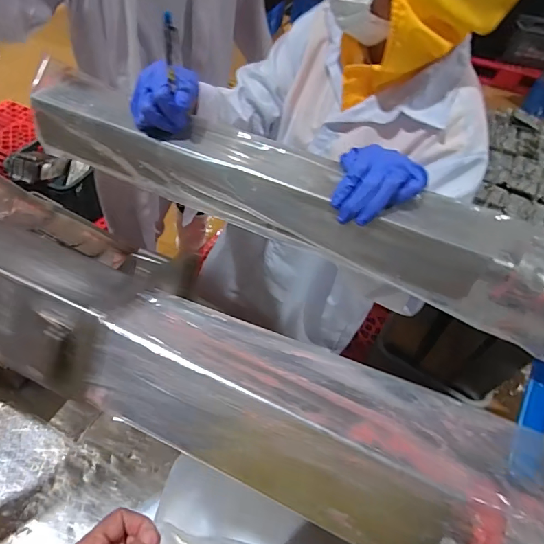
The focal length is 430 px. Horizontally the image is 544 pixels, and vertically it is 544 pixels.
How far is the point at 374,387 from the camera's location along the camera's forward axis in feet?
1.160

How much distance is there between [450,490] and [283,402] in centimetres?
11.6

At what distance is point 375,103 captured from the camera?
0.684 meters

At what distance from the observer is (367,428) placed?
0.319 metres

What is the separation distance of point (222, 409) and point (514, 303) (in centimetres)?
34.2

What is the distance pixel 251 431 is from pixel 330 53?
638 millimetres

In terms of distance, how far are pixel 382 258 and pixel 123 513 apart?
0.389m

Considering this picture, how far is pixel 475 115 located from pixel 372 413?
19.89 inches

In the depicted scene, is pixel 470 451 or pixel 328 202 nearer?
pixel 470 451

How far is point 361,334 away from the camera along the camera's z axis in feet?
5.786

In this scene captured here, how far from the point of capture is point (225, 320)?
1.286 feet

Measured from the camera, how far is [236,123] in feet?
2.338

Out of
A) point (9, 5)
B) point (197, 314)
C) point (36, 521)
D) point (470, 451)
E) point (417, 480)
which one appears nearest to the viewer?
point (417, 480)

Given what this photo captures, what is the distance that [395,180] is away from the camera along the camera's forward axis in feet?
1.546

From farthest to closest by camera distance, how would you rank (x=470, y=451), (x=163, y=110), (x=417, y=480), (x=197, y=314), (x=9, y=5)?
(x=9, y=5) → (x=163, y=110) → (x=197, y=314) → (x=470, y=451) → (x=417, y=480)

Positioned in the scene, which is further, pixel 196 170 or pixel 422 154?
pixel 422 154

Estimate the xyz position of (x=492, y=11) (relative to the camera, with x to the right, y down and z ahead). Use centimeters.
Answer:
(27.9, -33.5, 60.3)

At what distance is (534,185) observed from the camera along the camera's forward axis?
1467 millimetres

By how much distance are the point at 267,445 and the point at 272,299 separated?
0.724 metres

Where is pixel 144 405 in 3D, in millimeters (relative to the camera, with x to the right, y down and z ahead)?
(-104, 108, 335)

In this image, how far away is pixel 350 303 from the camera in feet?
3.095

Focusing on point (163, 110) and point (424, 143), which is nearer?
point (163, 110)

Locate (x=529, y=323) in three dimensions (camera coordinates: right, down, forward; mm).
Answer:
(263, 55, 488)
